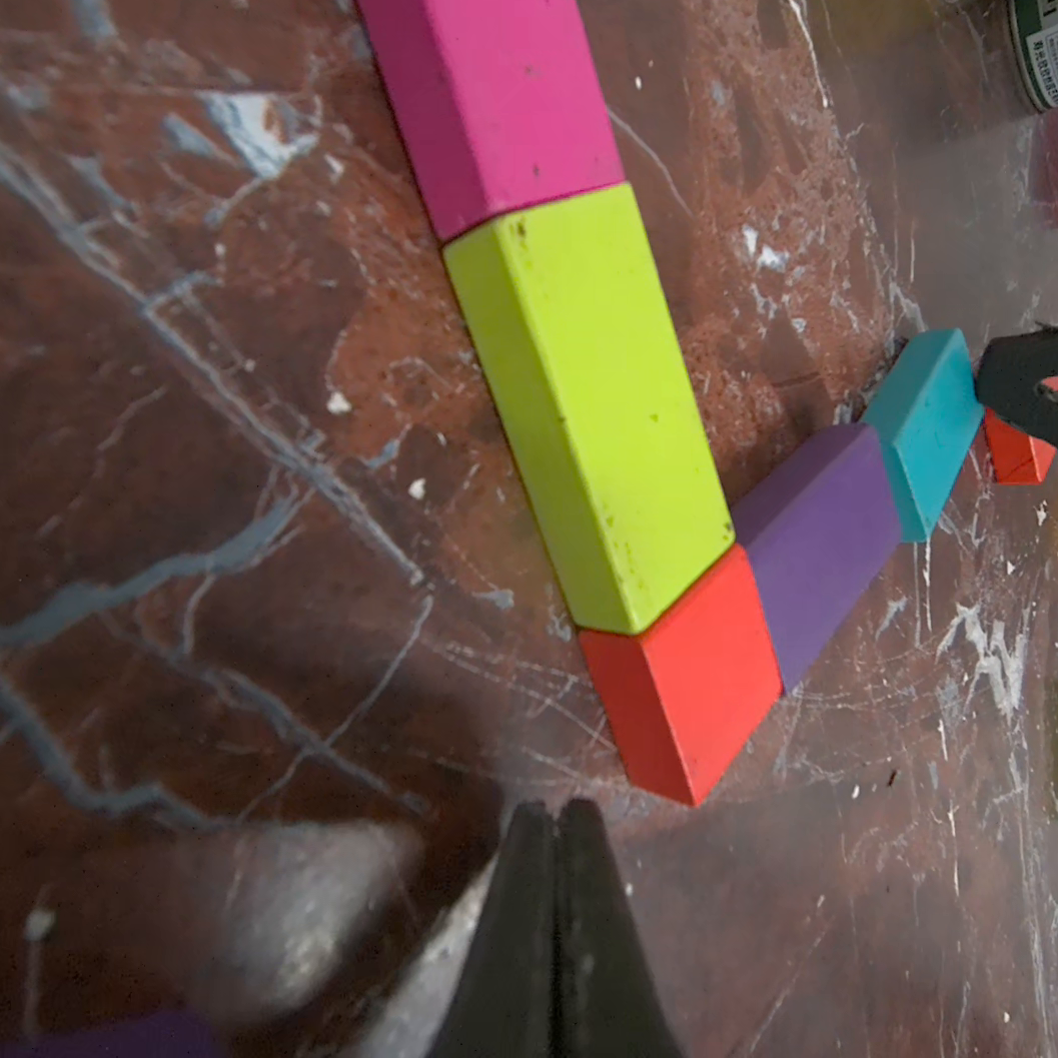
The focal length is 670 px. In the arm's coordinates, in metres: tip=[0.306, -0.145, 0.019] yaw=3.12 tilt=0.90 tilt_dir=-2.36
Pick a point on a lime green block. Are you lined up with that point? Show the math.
Lime green block: pixel (559, 292)
Where the gripper would land if it went straight down: (516, 816)
Error right in the picture ≈ -0.007 m (as if seen from straight overhead; perspective puts the point's pixel right of the landing spot)
Error up in the picture ≈ 0.072 m
Picture right, in the arm's axes = (cos(yaw), sin(yaw)) = (cos(3.12), sin(3.12)) = (-1.000, 0.022)
Picture up, in the arm's axes = (-sin(yaw), cos(yaw)) = (-0.022, -1.000)
Move = error right × picture right + error up × picture up = -0.007 × (-1.000, 0.022) + 0.072 × (-0.022, -1.000) = (0.005, -0.072) m
Goal = tip + move = (0.306, -0.145) + (0.005, -0.072) = (0.311, -0.217) m
Length of the move = √(0.005² + (-0.072)²) = 0.072 m
Lined up (within 0.02 m)? 0.072 ≥ 0.02, so no
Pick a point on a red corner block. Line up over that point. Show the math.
Red corner block: pixel (686, 680)
Where the gripper would land if it went straight down: (516, 816)
Error right in the picture ≈ 0.022 m
Error up in the picture ≈ 0.018 m
Picture right, in the arm's axes = (cos(yaw), sin(yaw)) = (cos(3.12), sin(3.12)) = (-1.000, 0.022)
Picture up, in the arm's axes = (-sin(yaw), cos(yaw)) = (-0.022, -1.000)
Move = error right × picture right + error up × picture up = 0.022 × (-1.000, 0.022) + 0.018 × (-0.022, -1.000) = (-0.022, -0.018) m
Goal = tip + move = (0.306, -0.145) + (-0.022, -0.018) = (0.284, -0.163) m
Length of the move = √((-0.022)² + (-0.018)²) = 0.028 m
Lined up already (within 0.02 m)? 0.028 ≥ 0.02, so no
